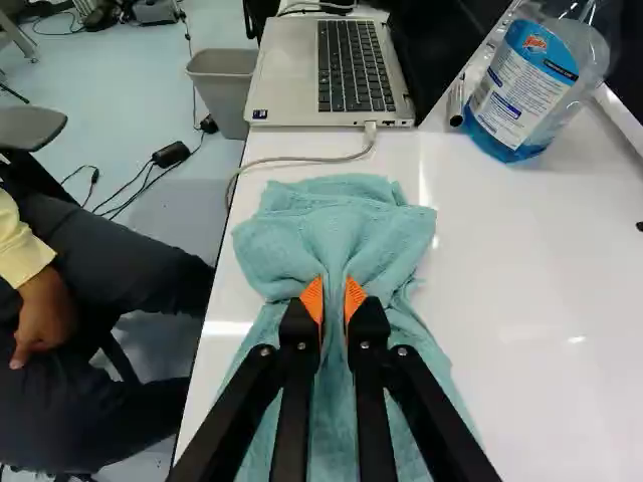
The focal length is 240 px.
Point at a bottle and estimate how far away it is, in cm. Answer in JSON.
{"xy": [523, 84], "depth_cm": 23.3}
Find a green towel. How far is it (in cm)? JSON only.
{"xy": [332, 216], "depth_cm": 22.7}
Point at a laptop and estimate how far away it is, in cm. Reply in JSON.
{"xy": [328, 69], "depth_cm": 36.0}
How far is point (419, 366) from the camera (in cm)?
11.6
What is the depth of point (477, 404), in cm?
17.2
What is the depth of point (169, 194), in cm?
125.5
